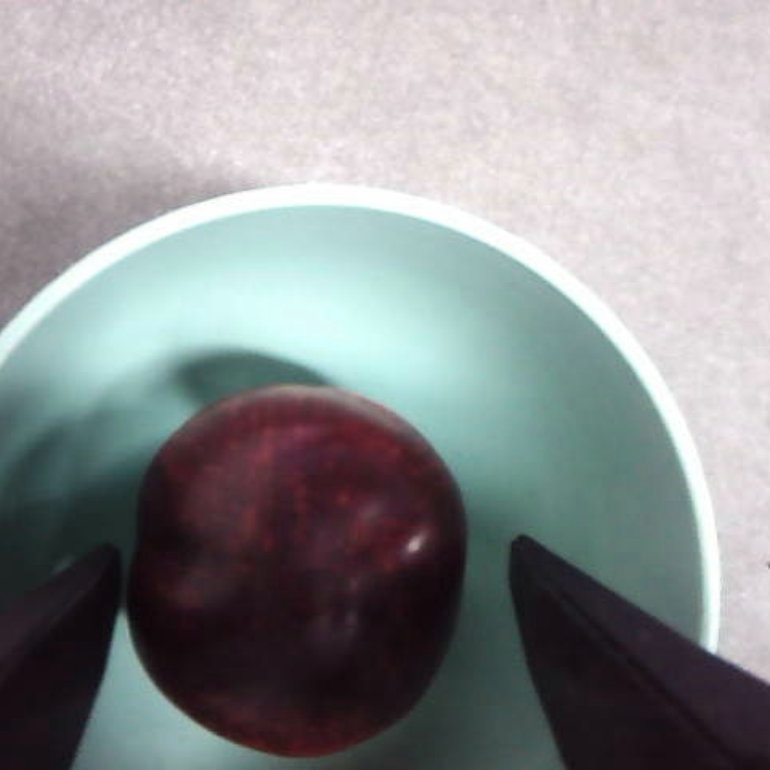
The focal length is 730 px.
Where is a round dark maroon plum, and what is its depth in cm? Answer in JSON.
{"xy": [295, 570], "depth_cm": 10.3}
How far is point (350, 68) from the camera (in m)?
0.17
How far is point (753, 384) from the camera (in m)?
0.18
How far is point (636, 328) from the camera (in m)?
0.18
